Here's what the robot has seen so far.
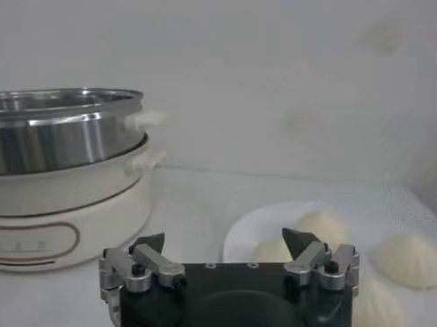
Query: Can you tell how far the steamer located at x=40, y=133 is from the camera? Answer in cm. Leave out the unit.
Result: 29.2
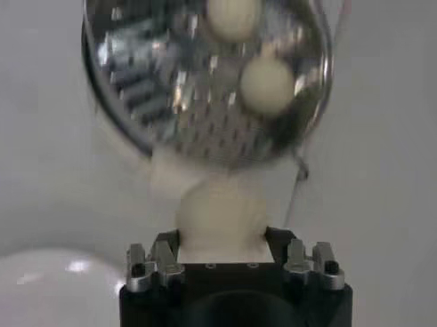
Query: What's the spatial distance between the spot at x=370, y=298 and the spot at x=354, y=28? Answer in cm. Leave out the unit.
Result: 56.8
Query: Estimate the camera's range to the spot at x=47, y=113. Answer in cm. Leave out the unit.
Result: 42.9
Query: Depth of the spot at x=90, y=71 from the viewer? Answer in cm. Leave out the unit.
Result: 31.5
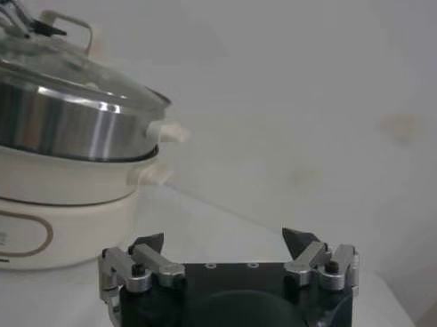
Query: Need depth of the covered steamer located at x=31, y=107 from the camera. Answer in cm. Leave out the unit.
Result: 26.3
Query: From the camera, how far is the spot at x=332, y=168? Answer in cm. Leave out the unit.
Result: 64.4
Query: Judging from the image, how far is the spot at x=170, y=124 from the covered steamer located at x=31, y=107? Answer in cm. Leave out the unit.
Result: 15.7
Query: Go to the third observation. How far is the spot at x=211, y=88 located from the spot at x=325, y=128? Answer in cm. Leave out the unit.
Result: 26.3
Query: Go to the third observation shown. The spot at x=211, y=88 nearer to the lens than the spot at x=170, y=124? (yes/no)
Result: No.
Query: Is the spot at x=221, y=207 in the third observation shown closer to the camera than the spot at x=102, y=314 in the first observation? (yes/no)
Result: No.
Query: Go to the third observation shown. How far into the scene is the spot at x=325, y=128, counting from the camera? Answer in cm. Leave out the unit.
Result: 63.0
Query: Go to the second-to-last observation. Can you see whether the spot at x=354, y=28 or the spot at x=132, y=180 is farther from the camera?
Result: spot at x=354, y=28
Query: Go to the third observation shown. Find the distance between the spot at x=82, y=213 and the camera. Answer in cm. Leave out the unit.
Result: 32.7
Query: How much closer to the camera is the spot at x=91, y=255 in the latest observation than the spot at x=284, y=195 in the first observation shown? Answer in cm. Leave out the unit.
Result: 29.5
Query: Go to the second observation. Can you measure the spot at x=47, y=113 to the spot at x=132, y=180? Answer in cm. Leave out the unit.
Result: 16.0
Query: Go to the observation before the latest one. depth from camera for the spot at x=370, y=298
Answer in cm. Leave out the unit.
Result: 39.0
